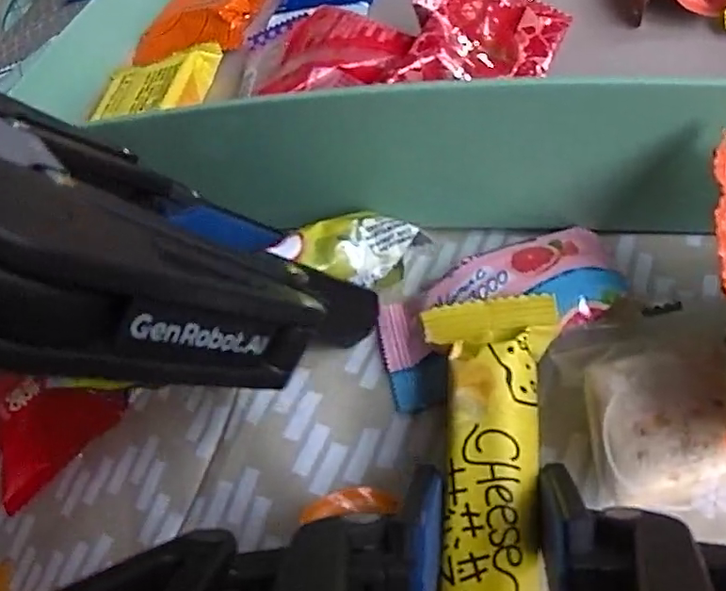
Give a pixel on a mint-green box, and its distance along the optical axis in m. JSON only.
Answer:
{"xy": [559, 145], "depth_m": 0.181}

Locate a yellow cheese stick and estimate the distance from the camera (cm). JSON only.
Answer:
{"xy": [488, 484], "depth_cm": 13.1}

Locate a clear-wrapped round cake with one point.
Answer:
(664, 418)

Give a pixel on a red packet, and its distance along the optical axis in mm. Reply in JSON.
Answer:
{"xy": [41, 429], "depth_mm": 207}

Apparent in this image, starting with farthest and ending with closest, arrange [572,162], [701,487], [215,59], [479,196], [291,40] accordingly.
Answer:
[215,59] > [291,40] > [479,196] > [572,162] > [701,487]

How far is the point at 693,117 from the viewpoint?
0.16 m

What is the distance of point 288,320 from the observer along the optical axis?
133mm

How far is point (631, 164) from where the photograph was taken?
0.18m

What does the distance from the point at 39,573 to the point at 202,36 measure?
0.842ft

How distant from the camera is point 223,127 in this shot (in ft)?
0.69

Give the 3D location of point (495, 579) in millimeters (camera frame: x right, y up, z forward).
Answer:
(23, -52, 118)

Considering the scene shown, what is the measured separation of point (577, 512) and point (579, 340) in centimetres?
7.8

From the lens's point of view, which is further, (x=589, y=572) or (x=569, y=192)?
(x=569, y=192)

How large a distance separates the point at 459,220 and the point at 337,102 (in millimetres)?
55

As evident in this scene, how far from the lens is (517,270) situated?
18.7 centimetres

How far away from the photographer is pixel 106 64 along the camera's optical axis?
33.3 cm

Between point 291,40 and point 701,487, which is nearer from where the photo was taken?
point 701,487

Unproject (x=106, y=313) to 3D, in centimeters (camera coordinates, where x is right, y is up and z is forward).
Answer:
(-4.0, -0.3, 10.5)

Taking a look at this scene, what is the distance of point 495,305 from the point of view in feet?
0.57

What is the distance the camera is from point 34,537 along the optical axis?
0.658ft

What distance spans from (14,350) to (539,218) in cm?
15.7
